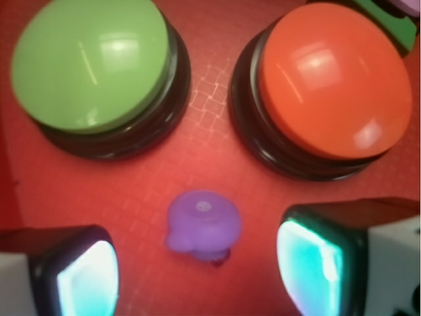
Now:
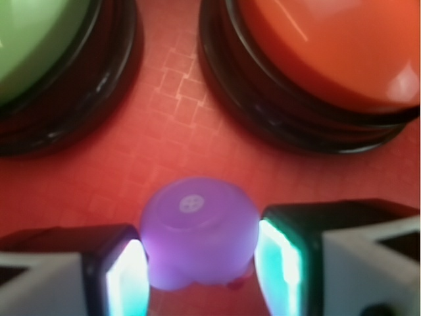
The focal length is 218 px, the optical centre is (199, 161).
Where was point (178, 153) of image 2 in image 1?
[208, 168]
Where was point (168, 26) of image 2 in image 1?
[208, 80]
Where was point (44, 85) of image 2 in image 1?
[136, 121]
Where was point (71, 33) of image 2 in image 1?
[157, 93]
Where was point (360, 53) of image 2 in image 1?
[326, 125]
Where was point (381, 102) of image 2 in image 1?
[335, 155]
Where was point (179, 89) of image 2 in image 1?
[212, 125]
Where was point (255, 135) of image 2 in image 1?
[260, 162]
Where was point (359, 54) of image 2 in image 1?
[325, 126]
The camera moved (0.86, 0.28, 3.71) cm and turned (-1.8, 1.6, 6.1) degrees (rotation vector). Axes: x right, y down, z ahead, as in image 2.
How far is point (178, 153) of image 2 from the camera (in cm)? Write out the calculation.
Same point in image 1: (208, 168)
Lens distortion: small
With the camera's turn undone = (208, 168) rotated by (1.8, -1.6, -6.1) degrees = (202, 160)
Parallax in x = 202 - 178 = 24 px
Pixels from centre = 202 - 199 = 3 px
Depth = (focal length * move right - pixels from centre * move ahead) / parallax = (218 * 0.86 - 3 * 3.71) / 24 = (187.48 - 11.13) / 24 = 176.35 / 24 = 7.3 cm
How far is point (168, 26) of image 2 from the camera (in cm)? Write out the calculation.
Same point in image 1: (208, 80)
Lens distortion: small
With the camera's turn undone = (208, 80) rotated by (1.8, -1.6, -6.1) degrees = (193, 72)
Parallax in y = 72 - 26 = 46 px
Pixels from centre = 72 - 161 = -89 px
Depth = (focal length * move down - pixels from centre * move ahead) / parallax = (218 * 0.28 - (-89) * 3.71) / 46 = (61.04 - (-330.19)) / 46 = 391.23 / 46 = 8.5 cm
